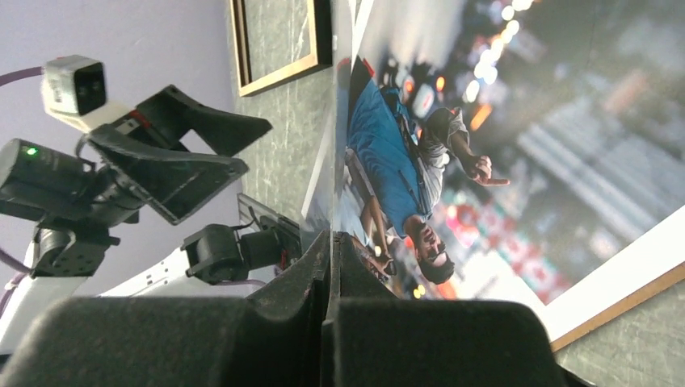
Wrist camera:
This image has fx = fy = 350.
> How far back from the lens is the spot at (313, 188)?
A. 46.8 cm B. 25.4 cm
A.
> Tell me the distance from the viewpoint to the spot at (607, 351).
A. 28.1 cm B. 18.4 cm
B.
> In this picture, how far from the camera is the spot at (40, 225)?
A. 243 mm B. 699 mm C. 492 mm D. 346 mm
D.
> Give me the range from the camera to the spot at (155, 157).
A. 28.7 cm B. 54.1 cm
A.
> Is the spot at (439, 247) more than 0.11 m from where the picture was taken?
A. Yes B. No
A.
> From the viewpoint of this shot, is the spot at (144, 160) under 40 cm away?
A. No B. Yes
B.
